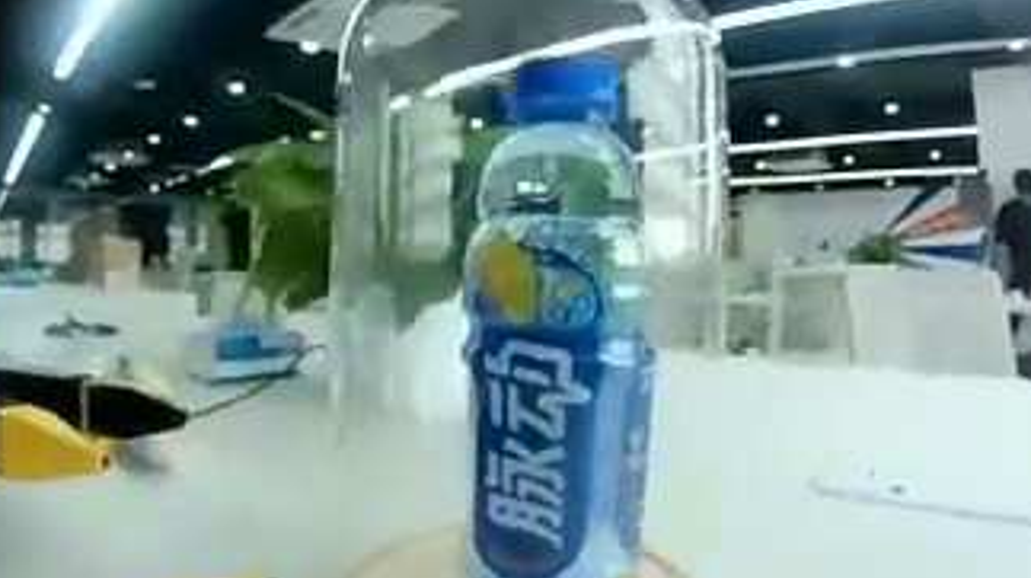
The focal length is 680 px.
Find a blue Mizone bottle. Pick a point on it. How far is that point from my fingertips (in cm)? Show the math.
Where the fingertips would meet: pixel (499, 540), depth ≈ 12.8 cm
Blue Mizone bottle: pixel (560, 365), depth ≈ 21.1 cm
Ahead = object depth - fingertip depth = 21.1 - 12.8 = 8.3 cm
Right of the fingertips ≈ 2.6 cm
Down from the fingertips ≈ -2.3 cm
Straight-line distance = √(ahead² + right² + down²) = √(8.3² + 2.6² + (-2.3)²) = 9.0 cm
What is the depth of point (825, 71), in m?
4.118
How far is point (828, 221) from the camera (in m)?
4.672
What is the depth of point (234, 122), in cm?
508.4
